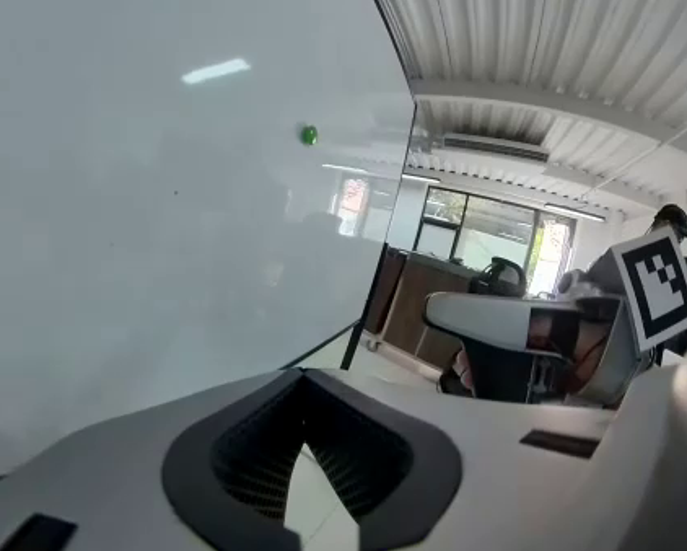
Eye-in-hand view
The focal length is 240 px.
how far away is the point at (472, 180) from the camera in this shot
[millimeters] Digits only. 4357
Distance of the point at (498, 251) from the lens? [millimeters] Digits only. 4387
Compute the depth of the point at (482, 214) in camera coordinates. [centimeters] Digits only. 445.9
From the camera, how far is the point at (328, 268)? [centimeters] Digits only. 59.2
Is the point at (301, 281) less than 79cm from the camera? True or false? True.
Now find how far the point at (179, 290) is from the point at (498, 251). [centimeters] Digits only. 521.2
